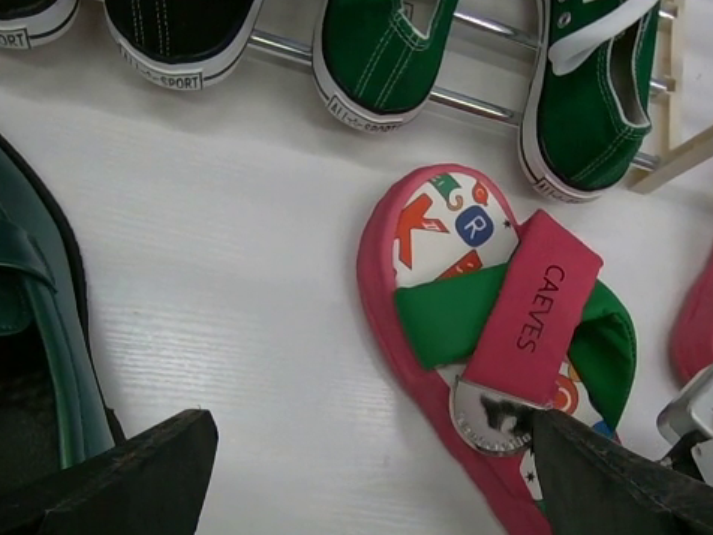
### If someone accidentally deleted half the image and the flip-flop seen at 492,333 vanished, which half went, left or right?
Right

### With x increasing toward the image's left edge, which of the black sneaker seen at 183,38 or the soft green sneaker seen at 586,125 has the larger x?
The black sneaker

### Seen from the camera, does reaching the black sneaker seen at 183,38 from its left put the hand between the soft green sneaker seen at 586,125 and the black sneaker seen at 183,38?
No

### A stop to keep the flip-flop from being dragged toward the gripper should go on which side of the flip-flop, left or right, in the camera's view?
Left

